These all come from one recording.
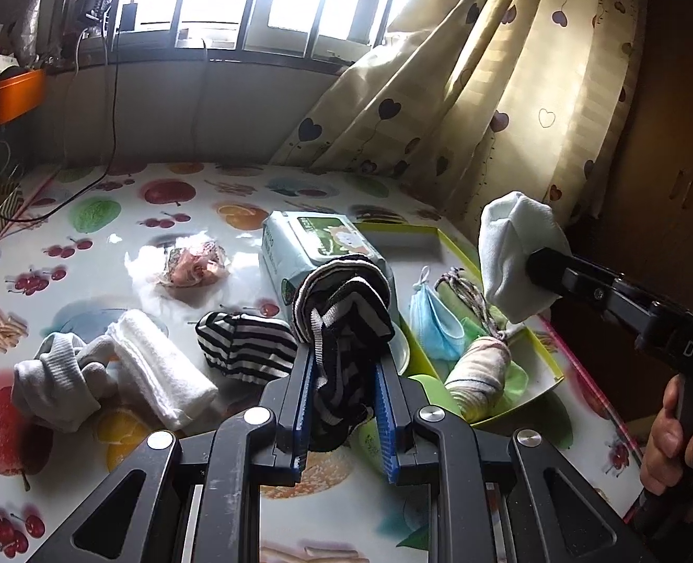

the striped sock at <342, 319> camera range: 11 centimeters.
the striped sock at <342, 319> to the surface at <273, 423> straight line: 5 centimeters.
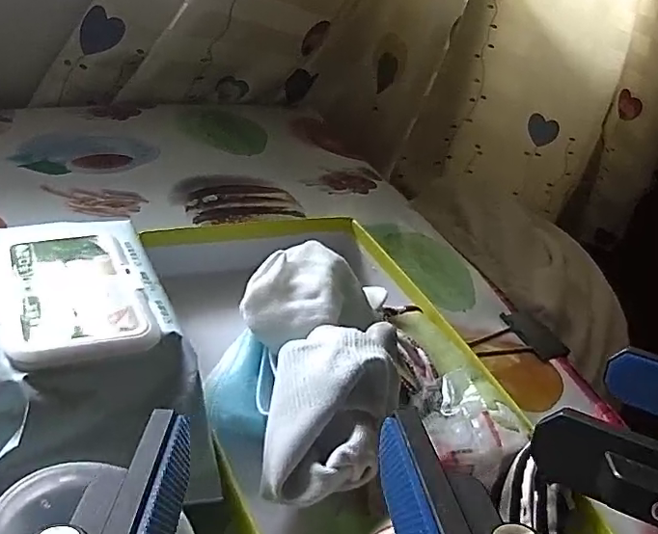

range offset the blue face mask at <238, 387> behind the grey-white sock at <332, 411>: 4 centimeters.
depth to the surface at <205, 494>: 22 centimeters.
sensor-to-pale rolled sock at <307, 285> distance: 30 centimeters.
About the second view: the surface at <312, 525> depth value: 24 centimeters.
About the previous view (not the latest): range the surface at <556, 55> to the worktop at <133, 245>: 98 centimeters.
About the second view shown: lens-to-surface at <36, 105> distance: 54 centimeters.
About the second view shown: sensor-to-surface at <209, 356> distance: 31 centimeters.
